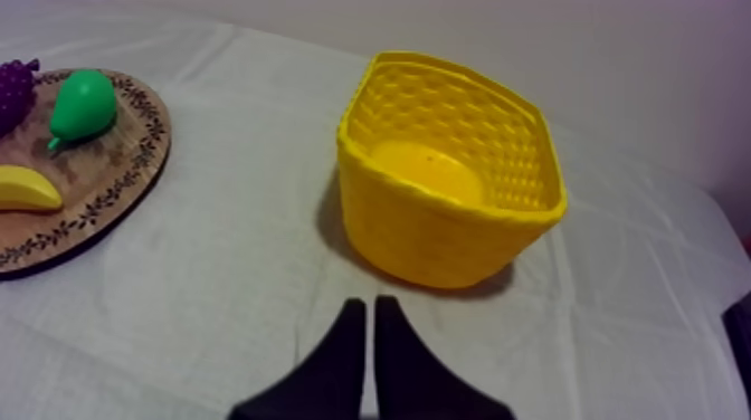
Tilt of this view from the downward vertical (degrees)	47
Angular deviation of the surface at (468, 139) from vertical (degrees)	12
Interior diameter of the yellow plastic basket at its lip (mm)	216
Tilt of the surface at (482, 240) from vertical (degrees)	7
